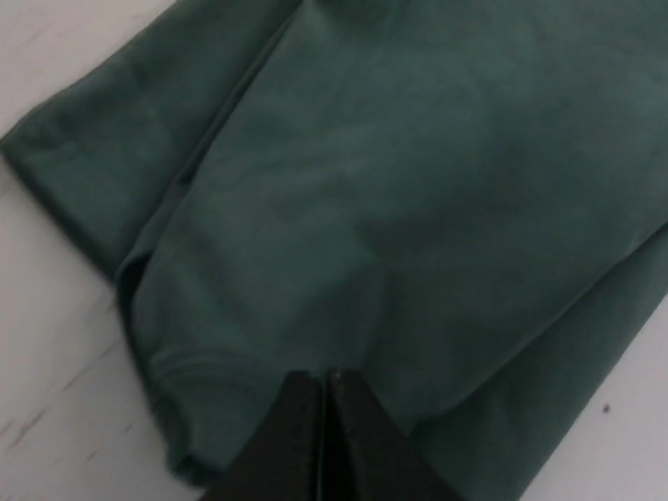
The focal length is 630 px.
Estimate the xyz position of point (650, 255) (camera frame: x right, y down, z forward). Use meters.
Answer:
(0.125, 0.002, 0.255)

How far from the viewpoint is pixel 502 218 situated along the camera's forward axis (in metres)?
0.249

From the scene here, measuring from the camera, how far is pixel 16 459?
0.733 feet

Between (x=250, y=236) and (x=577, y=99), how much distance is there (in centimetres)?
14.9

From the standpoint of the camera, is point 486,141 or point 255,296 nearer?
point 255,296

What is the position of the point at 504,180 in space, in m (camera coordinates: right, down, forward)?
(0.068, -0.028, 0.254)

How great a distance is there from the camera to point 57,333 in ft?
0.774

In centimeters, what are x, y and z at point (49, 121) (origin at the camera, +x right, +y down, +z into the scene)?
(-11.4, -5.1, 24.8)

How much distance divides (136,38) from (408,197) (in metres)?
0.133

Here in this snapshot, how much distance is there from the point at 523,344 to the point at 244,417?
4.19 inches

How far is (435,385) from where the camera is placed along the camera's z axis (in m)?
0.230

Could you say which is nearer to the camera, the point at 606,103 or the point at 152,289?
the point at 152,289

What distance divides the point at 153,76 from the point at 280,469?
8.63 inches

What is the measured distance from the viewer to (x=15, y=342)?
234 mm

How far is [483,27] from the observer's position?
278 mm

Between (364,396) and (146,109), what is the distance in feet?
0.640

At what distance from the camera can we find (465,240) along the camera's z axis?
246 mm

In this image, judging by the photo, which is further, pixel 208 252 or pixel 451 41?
pixel 451 41

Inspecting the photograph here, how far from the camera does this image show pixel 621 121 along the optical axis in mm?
265

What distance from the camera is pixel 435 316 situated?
9.30 inches

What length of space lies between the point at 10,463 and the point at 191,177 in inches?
4.93
